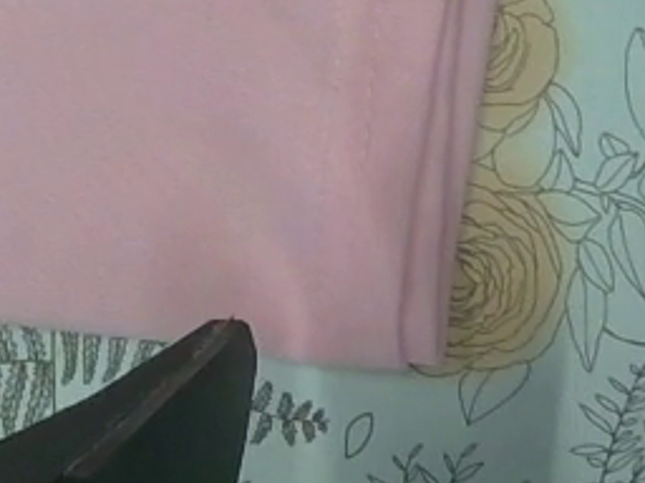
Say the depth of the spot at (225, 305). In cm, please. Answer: 18.3 cm
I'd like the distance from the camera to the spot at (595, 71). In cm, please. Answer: 17.5 cm
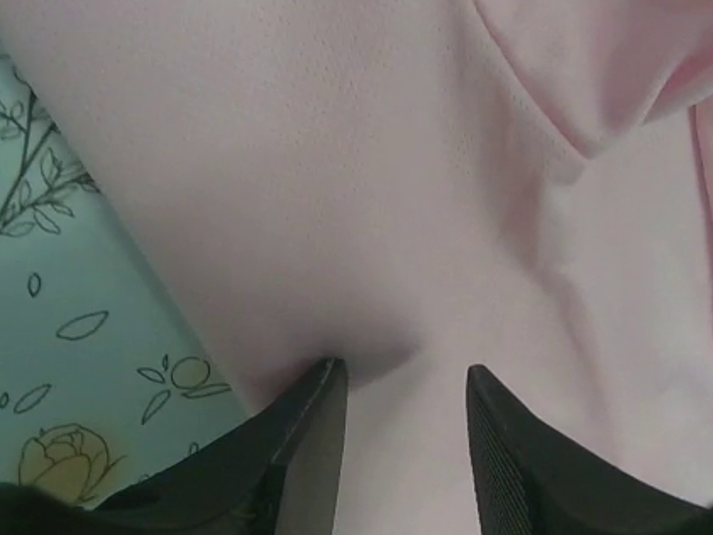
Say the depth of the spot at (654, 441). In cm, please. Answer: 22.8 cm
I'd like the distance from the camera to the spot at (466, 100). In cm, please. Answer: 14.4 cm
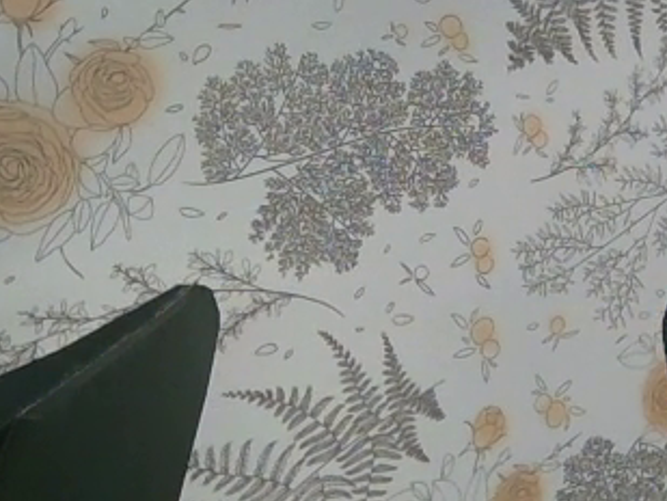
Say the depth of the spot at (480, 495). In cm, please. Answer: 37.6 cm
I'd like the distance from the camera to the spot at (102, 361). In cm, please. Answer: 11.1 cm
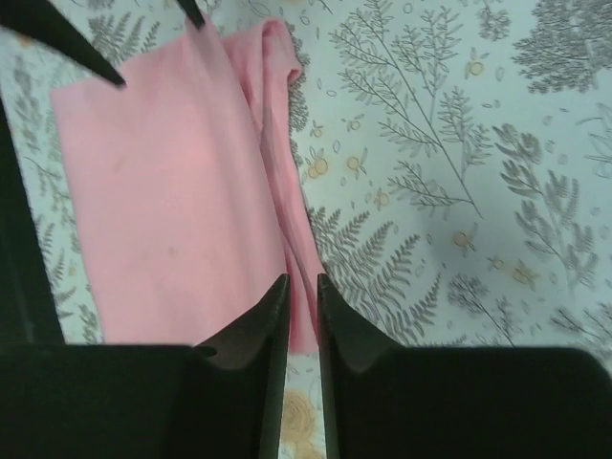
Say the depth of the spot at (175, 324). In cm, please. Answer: 29.2 cm
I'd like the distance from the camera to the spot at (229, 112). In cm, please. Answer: 26.7 cm
